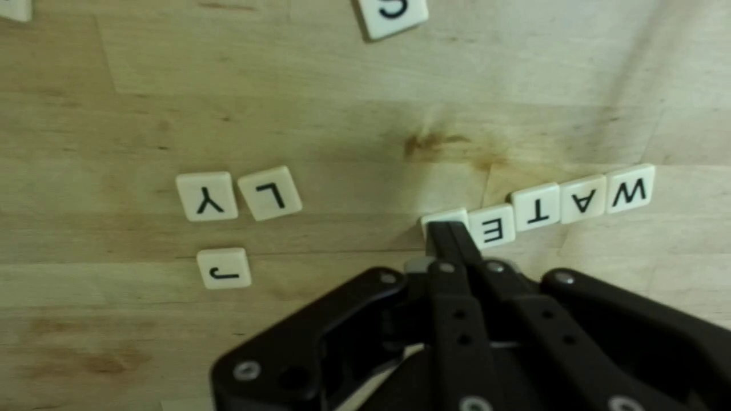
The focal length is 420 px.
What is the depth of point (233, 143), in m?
0.147
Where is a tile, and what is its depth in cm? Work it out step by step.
Location: (267, 187)
Opposite edges: (245, 200), (296, 187)
Size in pixels = √((296 − 245)² + (200 − 187)²) = 53 px
Real size ≈ 1.9 cm
Distance = focal length × real size ÷ size in pixels = 420 × 1.9 ÷ 53 = 15.1 cm
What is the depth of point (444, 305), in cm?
10.0
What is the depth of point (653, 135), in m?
0.161
